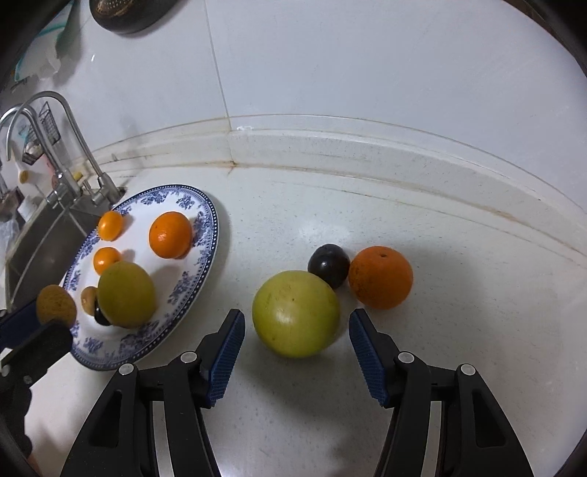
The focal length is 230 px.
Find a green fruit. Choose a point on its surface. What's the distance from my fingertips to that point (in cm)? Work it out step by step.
Where the fingertips would meet: at (298, 314), depth: about 12.9 cm
Green fruit: at (295, 313), depth: about 10.3 cm
Ahead = object depth - fingertip depth = 10.3 - 12.9 = -2.6 cm
Right of the fingertips: about -0.2 cm
Down from the fingertips: about -0.8 cm
Distance = sqrt(ahead^2 + right^2 + down^2) = sqrt((-2.6)^2 + (-0.2)^2 + (-0.8)^2) = 2.7 cm
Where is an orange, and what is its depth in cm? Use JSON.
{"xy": [380, 276], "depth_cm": 12.2}
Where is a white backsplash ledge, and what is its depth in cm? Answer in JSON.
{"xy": [367, 147], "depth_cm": 20.1}
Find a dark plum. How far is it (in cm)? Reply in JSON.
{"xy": [328, 265], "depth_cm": 14.0}
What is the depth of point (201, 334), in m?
0.140
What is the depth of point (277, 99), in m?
0.199
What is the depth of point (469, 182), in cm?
17.9
